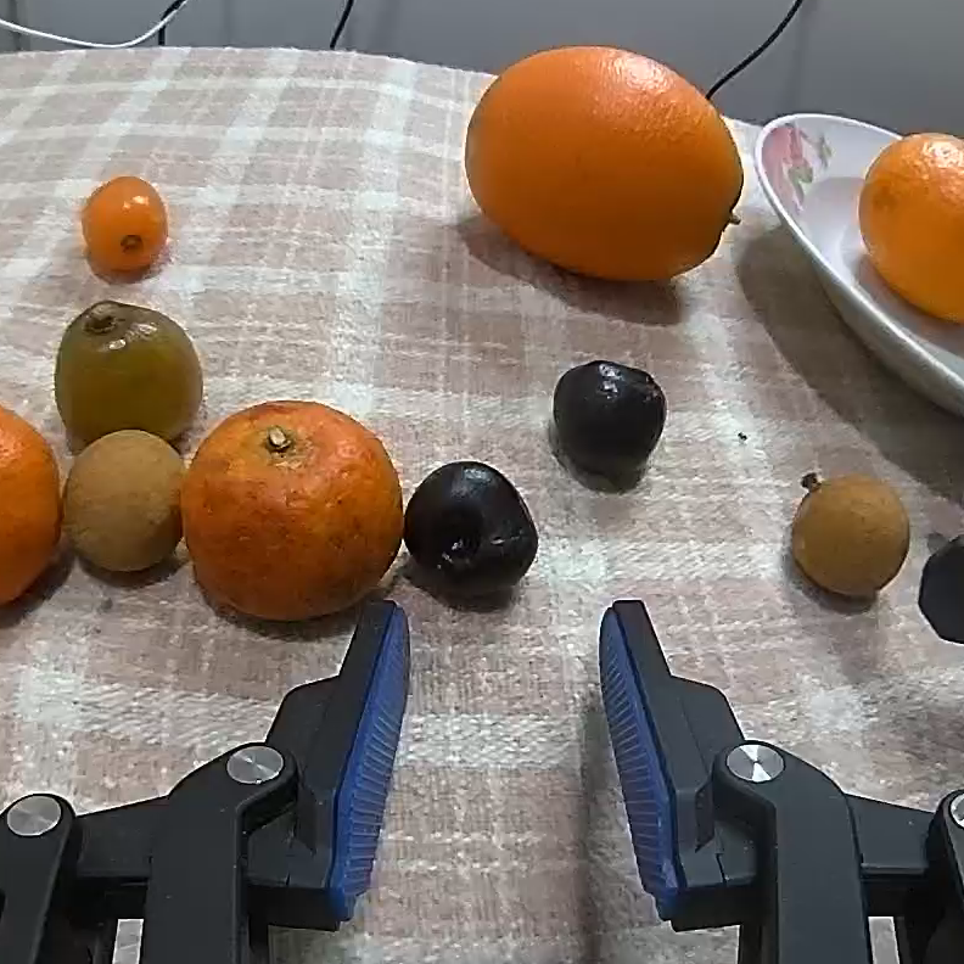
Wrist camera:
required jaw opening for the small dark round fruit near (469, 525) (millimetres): 24
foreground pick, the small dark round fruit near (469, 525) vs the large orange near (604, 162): small dark round fruit
